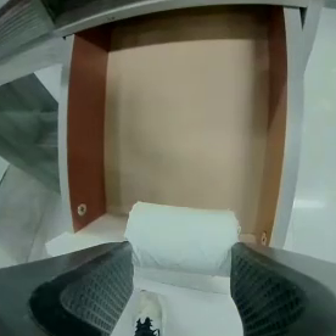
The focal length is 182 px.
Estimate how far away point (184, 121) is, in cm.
17.3
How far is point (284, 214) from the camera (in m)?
0.112
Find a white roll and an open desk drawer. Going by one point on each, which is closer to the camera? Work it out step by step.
White roll: pixel (179, 238), depth: about 7.9 cm
Open desk drawer: pixel (190, 111), depth: about 17.0 cm
Depths: 7.9 < 17.0
Closer: white roll
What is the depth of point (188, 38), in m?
0.162
